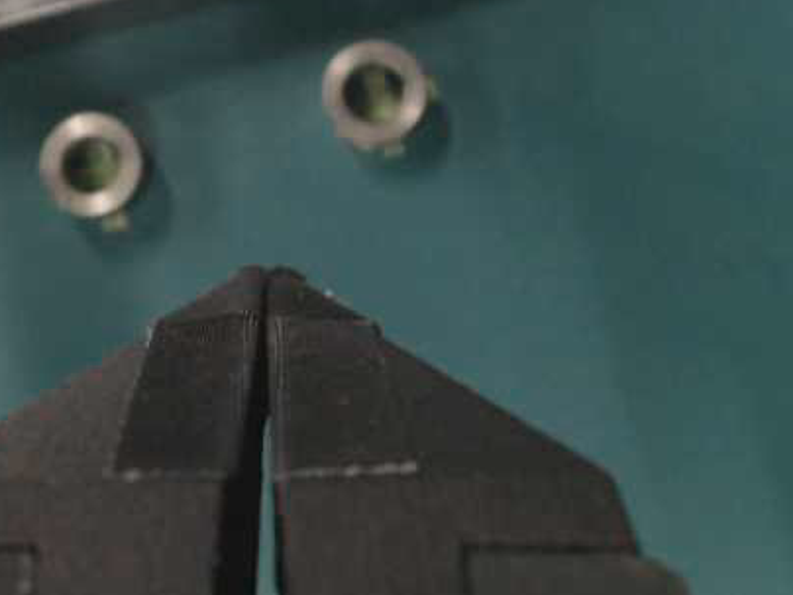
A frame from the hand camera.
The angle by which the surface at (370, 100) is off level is 19°.
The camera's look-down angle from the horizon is 84°.
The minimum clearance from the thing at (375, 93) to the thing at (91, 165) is 4.6 cm.
